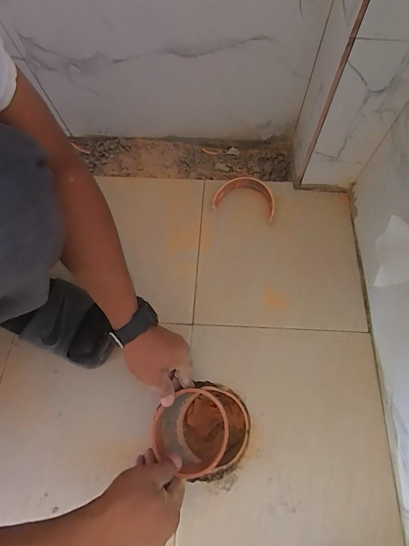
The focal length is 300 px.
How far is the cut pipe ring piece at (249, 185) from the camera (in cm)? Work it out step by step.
Endpoints: (214, 195), (275, 210)
True span ≈ 12.3 cm
Span in the image = sqrt((275 - 214)^2 + (210 - 195)^2) = 63 px
Depth = focal length * true span / span in the image = 300 * 12.3 / 63 = 58.6 cm
